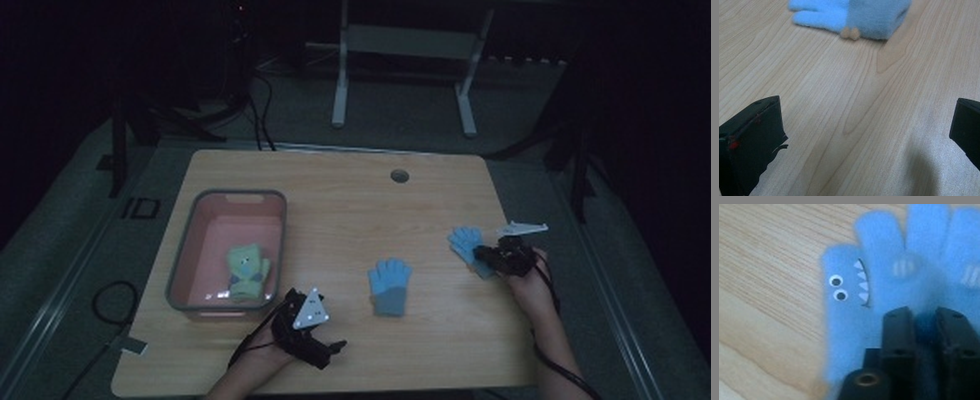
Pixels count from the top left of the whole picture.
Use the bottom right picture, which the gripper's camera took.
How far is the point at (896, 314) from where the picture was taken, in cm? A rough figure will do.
9 centimeters.
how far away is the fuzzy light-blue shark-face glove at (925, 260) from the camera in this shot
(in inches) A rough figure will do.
It's roughly 4 inches from the lens.
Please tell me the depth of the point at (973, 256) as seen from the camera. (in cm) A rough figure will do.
That's 11 centimeters.
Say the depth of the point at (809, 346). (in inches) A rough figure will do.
Approximately 5 inches.
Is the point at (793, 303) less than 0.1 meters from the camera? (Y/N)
N
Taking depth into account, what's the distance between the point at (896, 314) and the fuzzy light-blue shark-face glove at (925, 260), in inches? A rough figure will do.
They're about 1 inch apart.
